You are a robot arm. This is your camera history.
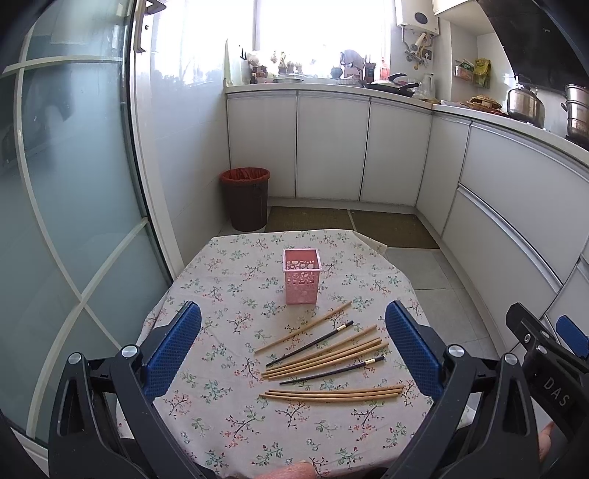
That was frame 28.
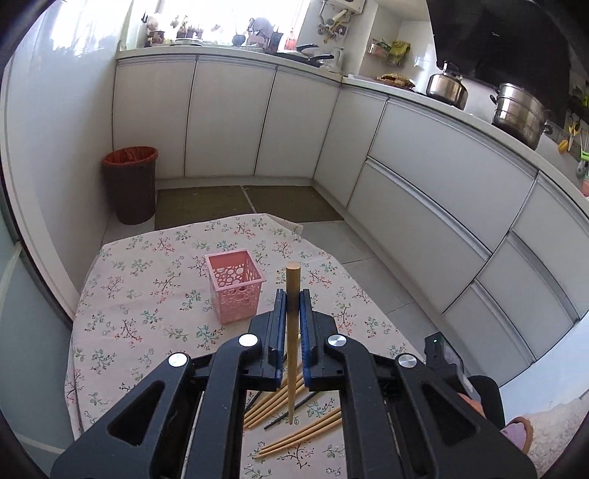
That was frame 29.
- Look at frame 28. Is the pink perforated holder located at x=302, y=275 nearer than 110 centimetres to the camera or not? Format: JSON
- {"estimate": true}
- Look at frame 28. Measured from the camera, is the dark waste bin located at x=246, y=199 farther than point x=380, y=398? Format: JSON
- {"estimate": true}
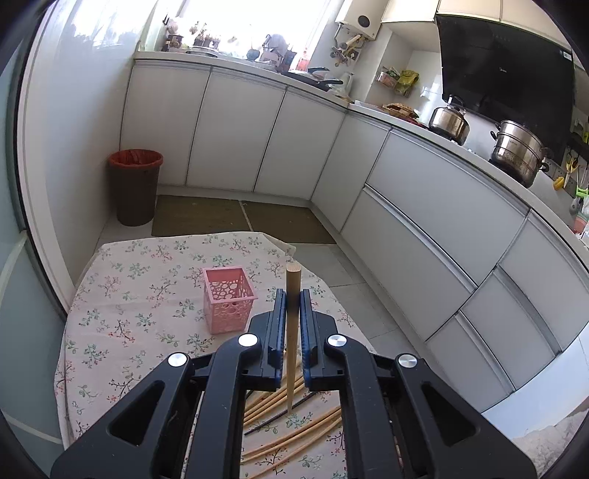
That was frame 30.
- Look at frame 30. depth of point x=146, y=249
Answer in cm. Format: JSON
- {"estimate_cm": 45.6}
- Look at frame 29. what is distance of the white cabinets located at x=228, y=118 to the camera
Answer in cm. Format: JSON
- {"estimate_cm": 98.5}
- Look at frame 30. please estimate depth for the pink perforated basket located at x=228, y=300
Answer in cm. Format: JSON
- {"estimate_cm": 32.6}
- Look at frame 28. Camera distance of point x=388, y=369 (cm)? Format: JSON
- {"estimate_cm": 35.0}
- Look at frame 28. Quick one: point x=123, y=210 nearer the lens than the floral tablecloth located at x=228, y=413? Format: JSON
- {"estimate": false}
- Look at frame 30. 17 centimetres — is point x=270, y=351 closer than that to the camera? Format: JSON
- {"estimate": true}
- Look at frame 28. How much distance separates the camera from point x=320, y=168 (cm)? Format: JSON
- {"estimate_cm": 128.6}
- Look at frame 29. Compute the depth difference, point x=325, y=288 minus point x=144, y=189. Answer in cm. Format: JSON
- {"estimate_cm": -30.8}
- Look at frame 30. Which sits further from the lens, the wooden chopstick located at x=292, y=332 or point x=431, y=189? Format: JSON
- {"estimate": "point x=431, y=189"}
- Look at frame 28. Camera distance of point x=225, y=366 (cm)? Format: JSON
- {"estimate_cm": 35.6}
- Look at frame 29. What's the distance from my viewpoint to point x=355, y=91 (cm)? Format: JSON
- {"estimate_cm": 99.4}
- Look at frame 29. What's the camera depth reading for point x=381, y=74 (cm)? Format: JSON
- {"estimate_cm": 129.2}
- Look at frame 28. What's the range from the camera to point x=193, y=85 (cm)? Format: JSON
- {"estimate_cm": 70.0}
